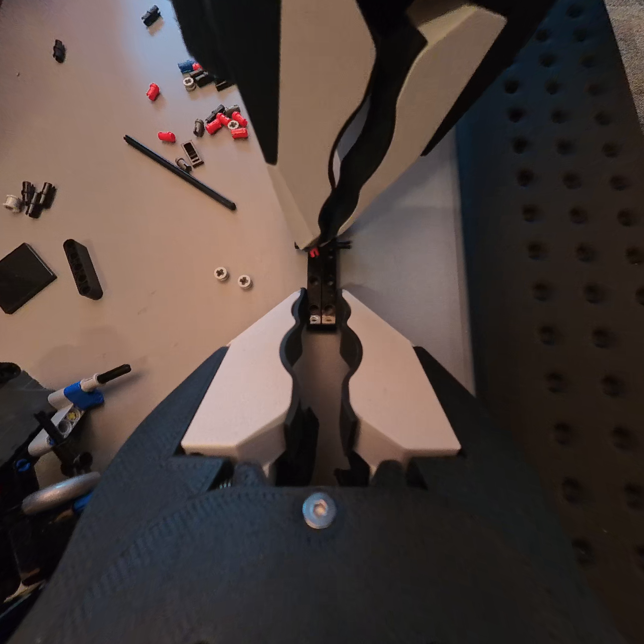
1. Find the distance between the spot at pixel (115, 297) and the camera. (Unit: cm)
It's about 15.9 cm away.
2. Depth check: is the spot at pixel (68, 425) in front of the spot at pixel (442, 161) from the camera's point of view?
yep
3. What depth would a depth sensor at the camera report for the spot at pixel (435, 441)? (Unit: cm)
It's about 6.5 cm away.
4. the camera and the spot at pixel (128, 431) less than 8 cm apart?
nope
5. How far back from the lens is the spot at pixel (137, 69)? (Unit: cm)
It's about 20.1 cm away.
6. How far is the spot at pixel (137, 75) from me, looking through this camera? (Unit: cm)
Approximately 19.9 cm.
